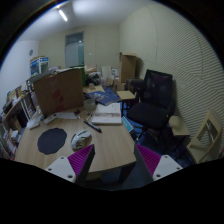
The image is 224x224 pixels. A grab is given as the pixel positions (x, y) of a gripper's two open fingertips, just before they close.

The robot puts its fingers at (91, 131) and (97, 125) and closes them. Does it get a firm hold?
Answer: Yes

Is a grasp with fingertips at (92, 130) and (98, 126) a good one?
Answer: Yes

